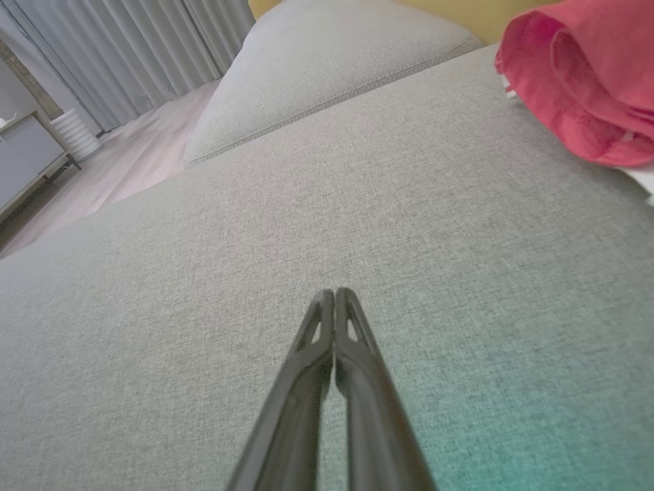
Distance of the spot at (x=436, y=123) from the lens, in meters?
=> About 0.248 meters.
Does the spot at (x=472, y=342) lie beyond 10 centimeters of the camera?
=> Yep.
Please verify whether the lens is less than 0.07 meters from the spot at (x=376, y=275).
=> Nope.
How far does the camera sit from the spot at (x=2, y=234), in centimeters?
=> About 205.8 centimeters.
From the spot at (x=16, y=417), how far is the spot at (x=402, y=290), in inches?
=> About 9.4 inches.
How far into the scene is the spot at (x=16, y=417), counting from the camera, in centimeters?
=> About 19.0 centimeters.
